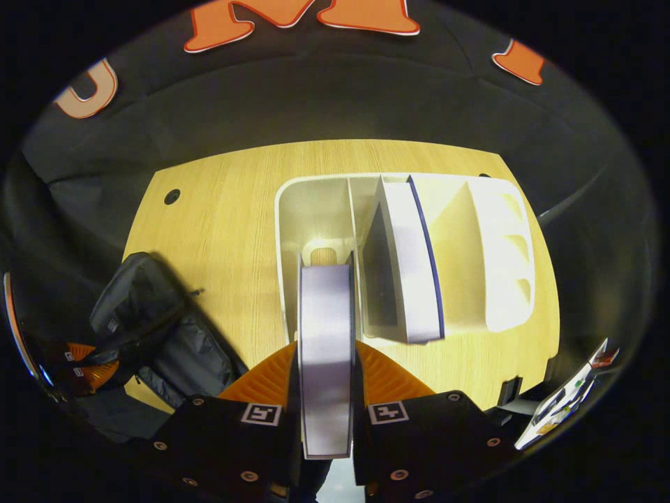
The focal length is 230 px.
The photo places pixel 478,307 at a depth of 24.3 cm.
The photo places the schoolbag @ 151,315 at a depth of 29.0 cm.
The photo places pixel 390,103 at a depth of 34.8 cm.
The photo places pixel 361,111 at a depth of 38.3 cm.
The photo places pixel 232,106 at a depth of 33.1 cm.
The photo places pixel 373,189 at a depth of 27.3 cm.
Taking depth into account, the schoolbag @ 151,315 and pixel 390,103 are 65.4 cm apart.
